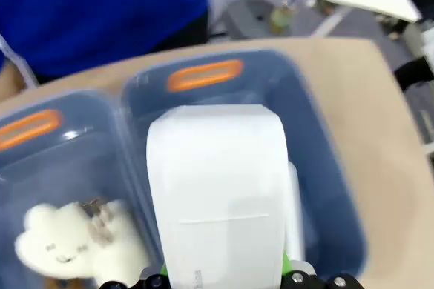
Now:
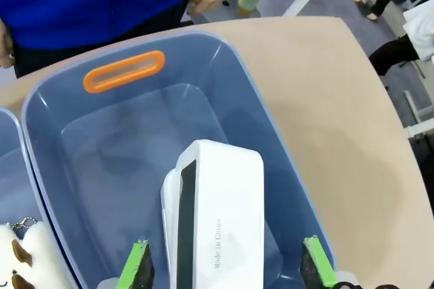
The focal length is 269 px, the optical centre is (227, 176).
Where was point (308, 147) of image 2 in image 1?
[343, 156]
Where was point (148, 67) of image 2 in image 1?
[223, 74]
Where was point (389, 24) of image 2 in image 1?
[408, 44]
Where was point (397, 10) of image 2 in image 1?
[416, 31]
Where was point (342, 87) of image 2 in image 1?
[371, 105]
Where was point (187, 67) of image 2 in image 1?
[252, 77]
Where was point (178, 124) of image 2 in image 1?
hidden
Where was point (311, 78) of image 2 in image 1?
[347, 95]
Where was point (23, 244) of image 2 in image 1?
[95, 220]
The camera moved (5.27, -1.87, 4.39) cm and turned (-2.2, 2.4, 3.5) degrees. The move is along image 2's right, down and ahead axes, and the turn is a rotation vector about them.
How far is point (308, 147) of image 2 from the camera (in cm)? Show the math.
In image 1: (343, 156)
Lens distortion: too large to triangulate
Depth by eye ≈ 36.2 cm
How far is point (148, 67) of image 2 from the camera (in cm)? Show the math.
In image 1: (223, 74)
Lens distortion: too large to triangulate
Depth by eye ≈ 24.4 cm
